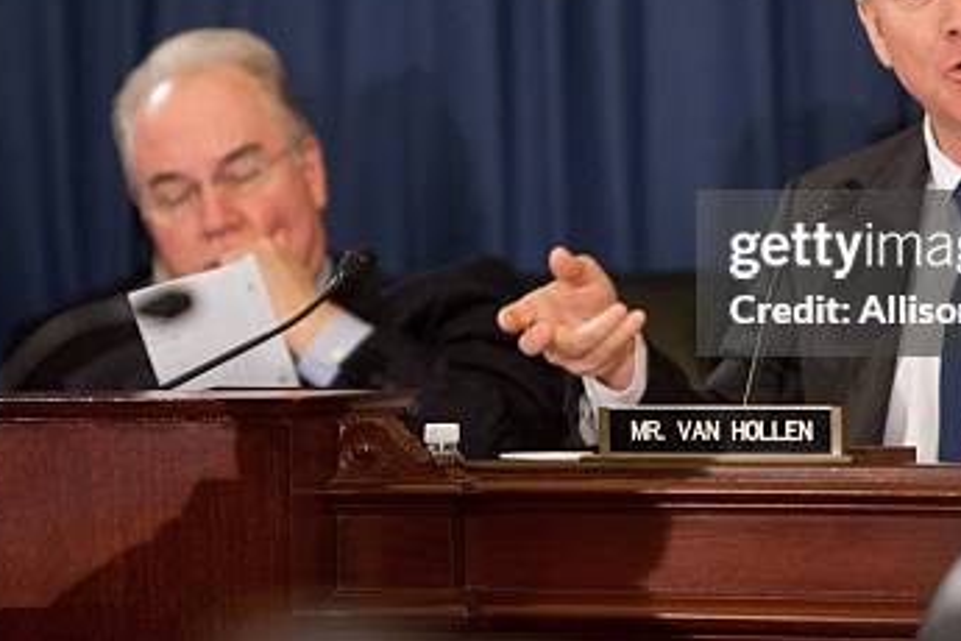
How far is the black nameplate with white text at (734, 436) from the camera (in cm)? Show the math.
Edge pixels: (597, 433), (842, 433)
Physical span parallel to the image plane ≈ 24.1 cm
Apparent span = 842 - 597 = 245 px
Focal length ≈ 5240 px
Depth = focal length · physical span / apparent span = 5240 · 24.1 / 245 = 515.4 cm
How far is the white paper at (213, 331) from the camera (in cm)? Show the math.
Edge pixels: (148, 360), (288, 316)
Physical span parallel to the image plane ≈ 17.2 cm
Apparent span = √((288 - 148)² + (360 - 316)²) = 147 px
Depth = focal length · physical span / apparent span = 5240 · 17.2 / 147 = 613.1 cm
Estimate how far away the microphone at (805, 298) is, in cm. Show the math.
Edge pixels: (835, 160), (828, 403)
Physical span parallel to the image plane ≈ 31.0 cm
Apparent span = √((835 - 828)² + (403 - 160)²) = 243 px
Depth = focal length · physical span / apparent span = 5240 · 31.0 / 243 = 668.5 cm
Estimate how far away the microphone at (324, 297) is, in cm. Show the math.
Edge pixels: (159, 388), (368, 255)
Physical span parallel to the image plane ≈ 25.4 cm
Apparent span = √((368 - 159)² + (388 - 255)²) = 248 px
Depth = focal length · physical span / apparent span = 5240 · 25.4 / 248 = 536.7 cm
